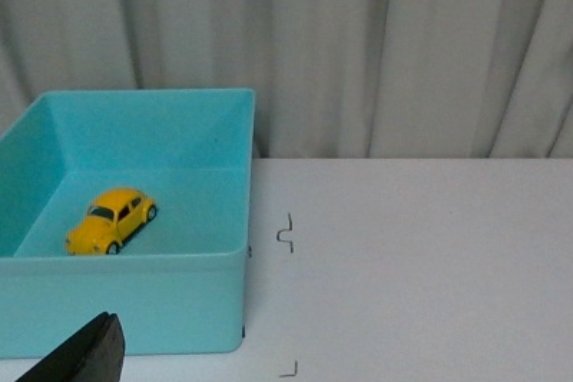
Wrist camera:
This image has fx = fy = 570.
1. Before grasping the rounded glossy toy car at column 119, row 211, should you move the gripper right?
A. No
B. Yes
A.
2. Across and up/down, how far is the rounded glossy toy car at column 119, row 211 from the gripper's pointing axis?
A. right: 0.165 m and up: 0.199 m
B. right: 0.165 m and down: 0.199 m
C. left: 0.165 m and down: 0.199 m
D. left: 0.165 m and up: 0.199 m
C.
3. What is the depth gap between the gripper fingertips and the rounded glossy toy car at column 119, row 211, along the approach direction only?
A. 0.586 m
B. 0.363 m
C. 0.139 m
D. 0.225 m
B.
